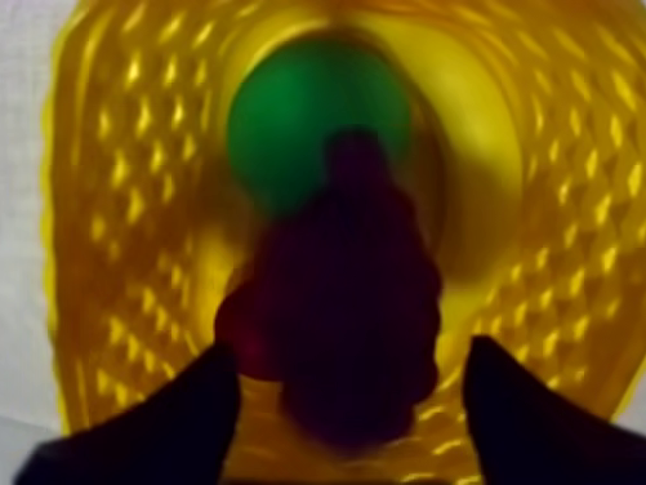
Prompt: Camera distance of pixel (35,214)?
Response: 22 centimeters from the camera.

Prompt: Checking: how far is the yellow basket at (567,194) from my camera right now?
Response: Approximately 17 centimeters.

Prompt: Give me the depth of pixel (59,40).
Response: I'd say 19 centimeters.

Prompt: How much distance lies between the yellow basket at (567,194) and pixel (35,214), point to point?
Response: Roughly 24 centimeters in a straight line.

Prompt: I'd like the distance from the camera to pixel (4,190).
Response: It's 22 centimeters away.

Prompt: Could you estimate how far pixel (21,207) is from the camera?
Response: Roughly 22 centimeters.

